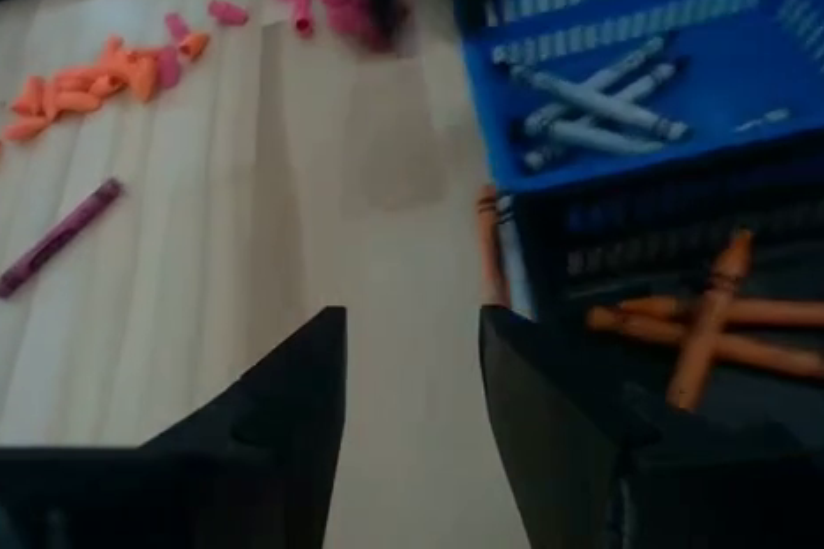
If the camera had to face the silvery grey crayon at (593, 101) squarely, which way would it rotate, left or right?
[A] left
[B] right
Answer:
B
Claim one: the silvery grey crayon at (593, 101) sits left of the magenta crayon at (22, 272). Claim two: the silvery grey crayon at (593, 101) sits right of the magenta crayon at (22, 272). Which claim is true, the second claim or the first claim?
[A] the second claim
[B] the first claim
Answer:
A
